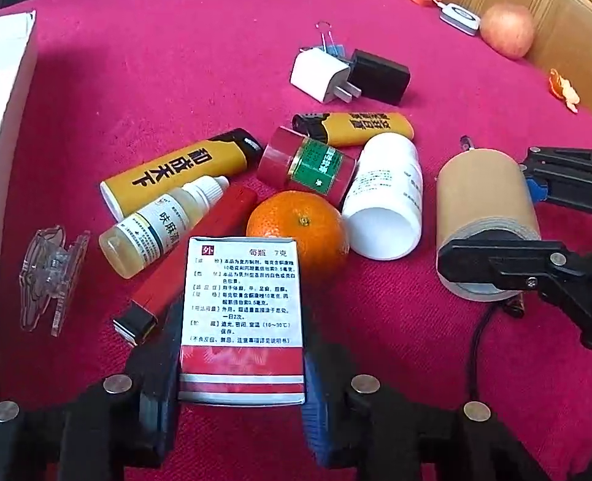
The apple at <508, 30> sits 398 mm from the camera.
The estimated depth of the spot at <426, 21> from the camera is 425 mm.
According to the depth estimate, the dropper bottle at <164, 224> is 135 mm from the camera.
